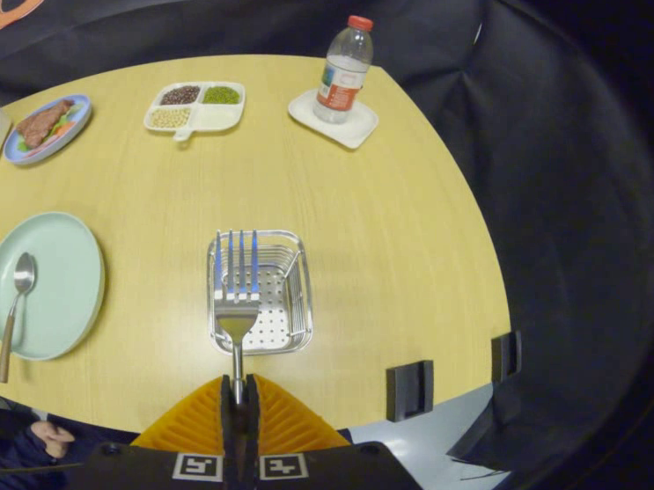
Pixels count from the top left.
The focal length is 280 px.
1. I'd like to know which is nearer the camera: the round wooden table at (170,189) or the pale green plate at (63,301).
pale green plate
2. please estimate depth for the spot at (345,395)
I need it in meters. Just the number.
0.264
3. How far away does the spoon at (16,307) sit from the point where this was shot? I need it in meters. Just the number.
0.178
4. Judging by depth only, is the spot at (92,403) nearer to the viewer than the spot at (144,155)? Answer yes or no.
Yes.
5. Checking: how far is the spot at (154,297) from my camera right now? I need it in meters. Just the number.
0.254
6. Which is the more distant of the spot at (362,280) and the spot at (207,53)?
spot at (207,53)
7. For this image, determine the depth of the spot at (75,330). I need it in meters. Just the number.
0.201
